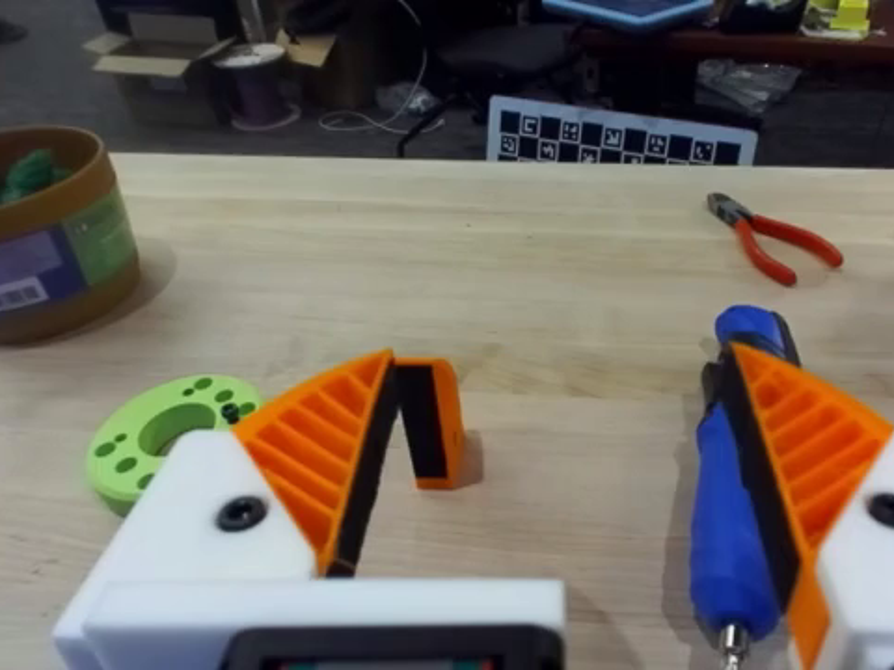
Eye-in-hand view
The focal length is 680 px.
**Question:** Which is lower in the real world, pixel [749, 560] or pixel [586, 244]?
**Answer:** pixel [586, 244]

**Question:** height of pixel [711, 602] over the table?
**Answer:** roughly 32 mm

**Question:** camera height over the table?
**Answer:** roughly 285 mm

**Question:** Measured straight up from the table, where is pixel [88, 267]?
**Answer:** roughly 40 mm

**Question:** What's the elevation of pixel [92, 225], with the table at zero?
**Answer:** roughly 65 mm

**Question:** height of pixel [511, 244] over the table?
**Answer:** roughly 0 mm

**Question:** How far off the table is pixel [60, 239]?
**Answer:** roughly 67 mm

